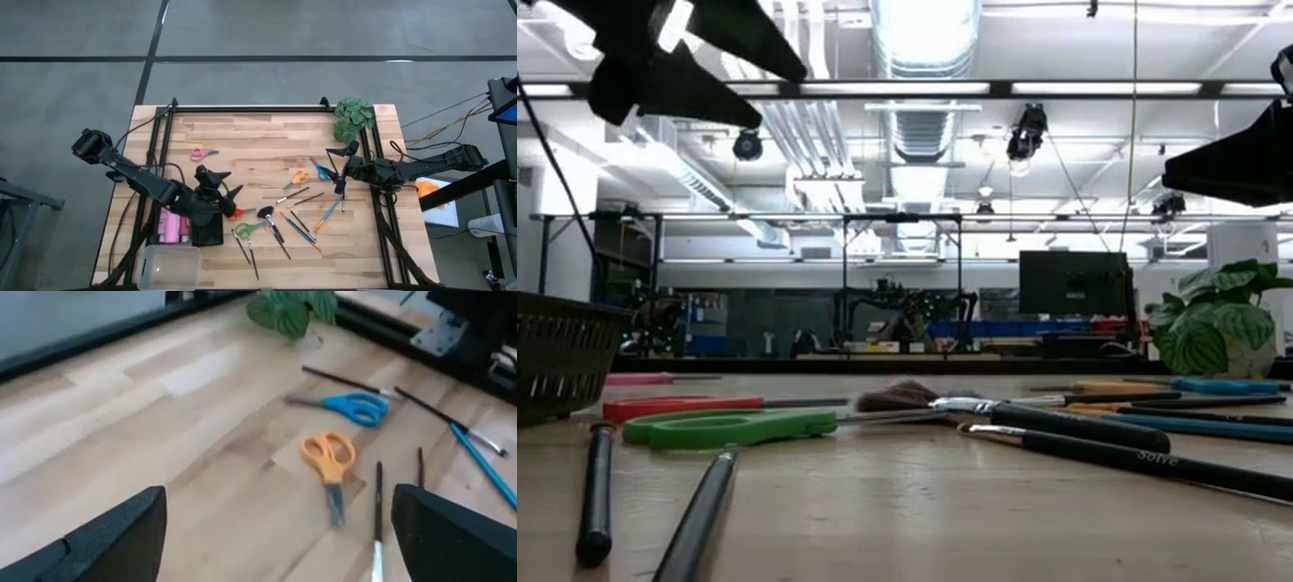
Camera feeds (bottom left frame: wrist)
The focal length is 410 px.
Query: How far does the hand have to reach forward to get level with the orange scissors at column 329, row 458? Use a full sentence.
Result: The approach-axis offset between the TCP and the orange scissors at column 329, row 458 is 27.9cm.
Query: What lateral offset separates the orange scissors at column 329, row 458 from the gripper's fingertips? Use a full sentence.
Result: Laterally, the orange scissors at column 329, row 458 lies away from the gripper tips by 7.4cm to the right.
